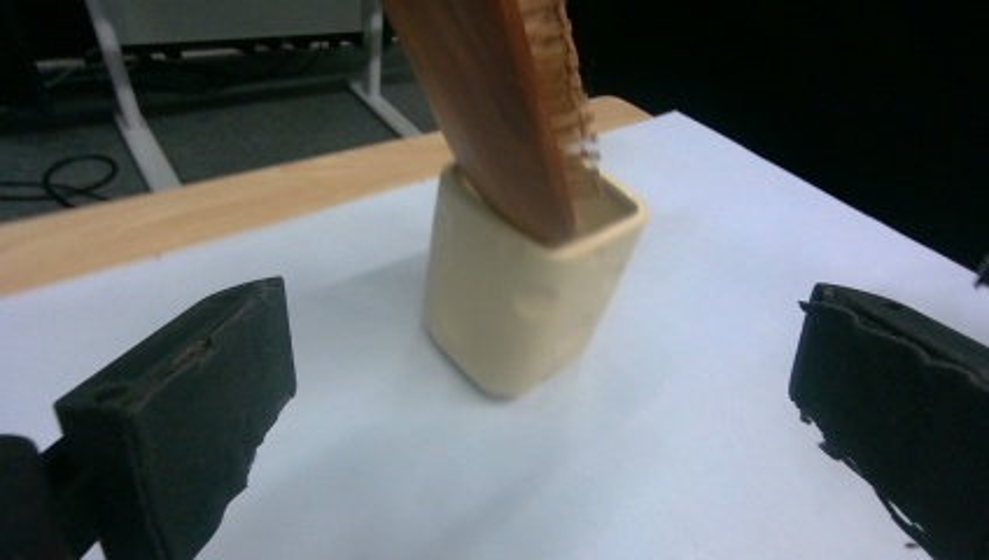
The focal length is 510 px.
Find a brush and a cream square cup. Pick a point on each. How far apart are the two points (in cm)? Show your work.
Brush: at (488, 47), depth ≈ 13.9 cm
Cream square cup: at (521, 292), depth ≈ 22.4 cm
Difference in the image plane ≈ 7.1 cm
Depth difference = 22.4 - 13.9 = 8.5 cm
Straight-line distance = √(difference in the image plane² + depth difference²) = √(7.1² + 8.5²) = 11.1 cm
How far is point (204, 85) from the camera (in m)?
1.68
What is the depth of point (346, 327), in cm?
30.2
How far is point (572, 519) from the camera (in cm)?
24.3
